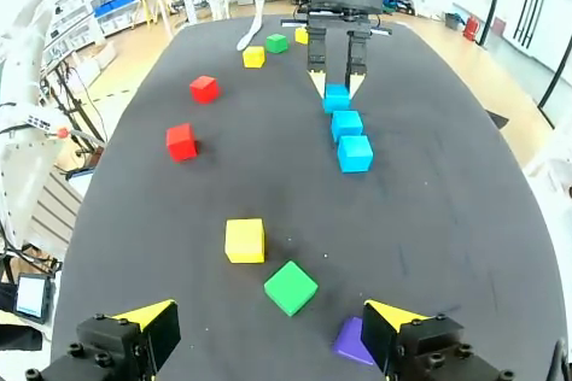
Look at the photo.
Check whether the green cube at pixel (291,287) measures more than 1 cm from side to side. Answer: Yep
depth of the blue cube at pixel (356,152)
Answer in centimetres. Answer: Approximately 25.1 cm
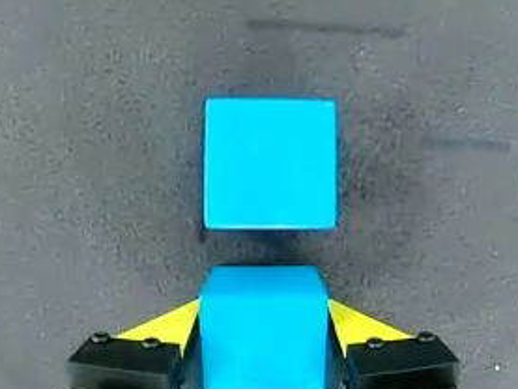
Check whether the blue cube at pixel (268,146) measures more than 5 cm from side to side. Answer: Nope
depth of the blue cube at pixel (268,146)
Answer in centimetres. Answer: Approximately 8.8 cm
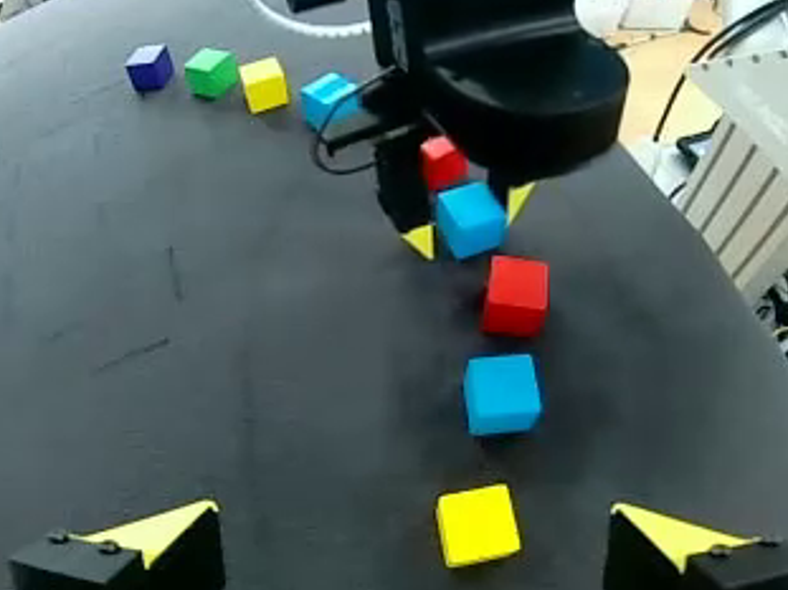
depth of the red cube at pixel (520,282)
Answer in centimetres. Answer: Approximately 27.4 cm
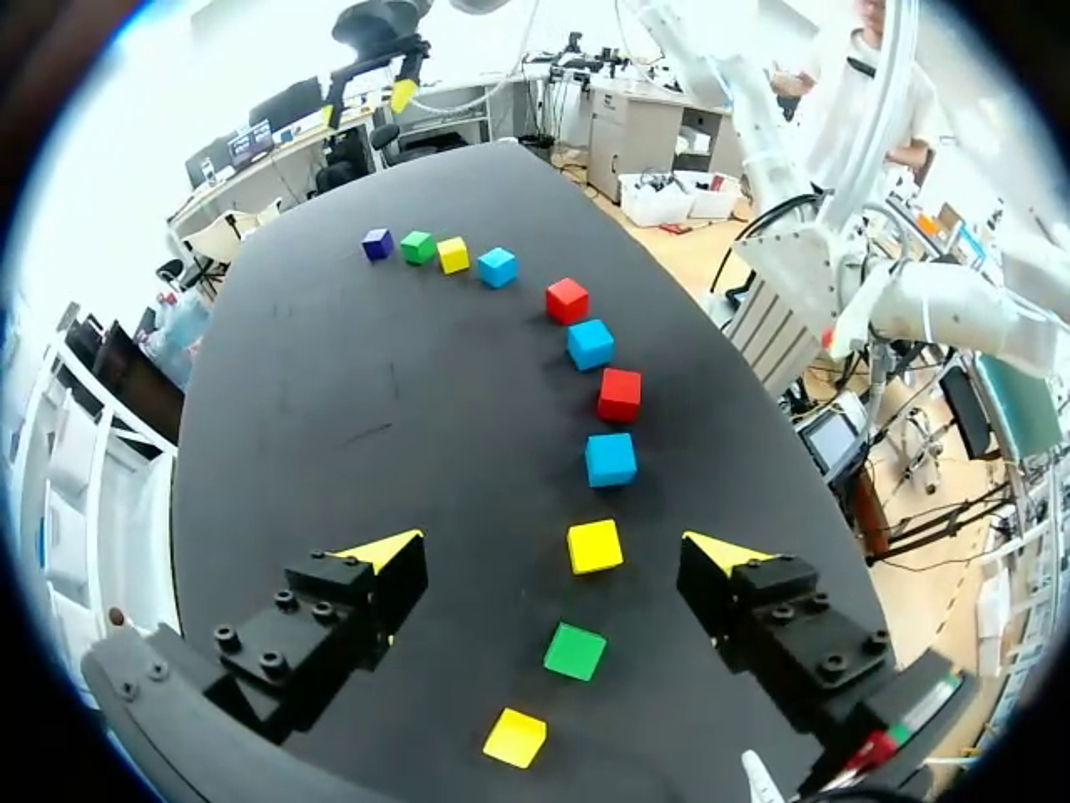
depth of the green cube at pixel (574,653)
Answer in centimetres. Answer: Approximately 17.8 cm
